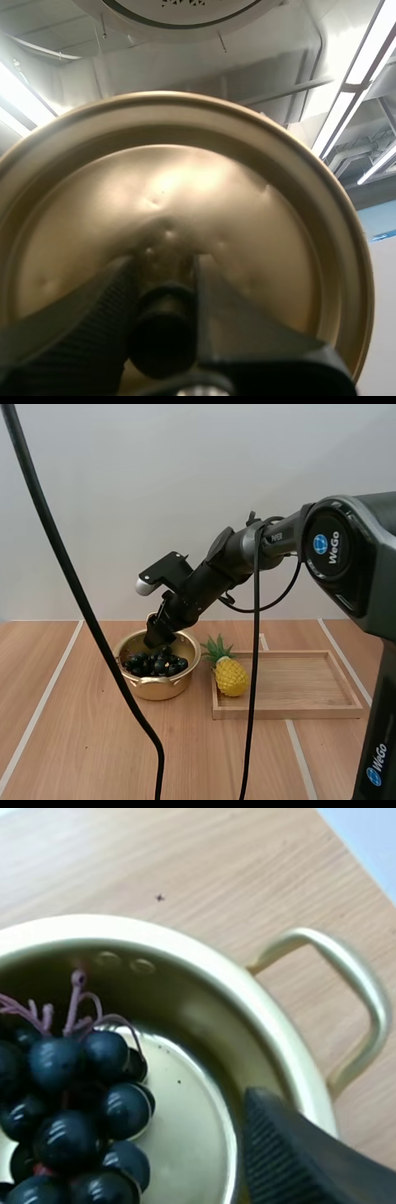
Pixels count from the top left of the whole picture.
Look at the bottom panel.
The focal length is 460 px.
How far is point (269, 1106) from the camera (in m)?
0.103
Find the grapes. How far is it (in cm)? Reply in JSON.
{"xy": [65, 1132], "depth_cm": 15.0}
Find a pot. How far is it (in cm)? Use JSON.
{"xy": [306, 1096], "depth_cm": 14.6}
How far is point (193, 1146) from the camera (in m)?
0.208
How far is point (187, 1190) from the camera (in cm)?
20.1
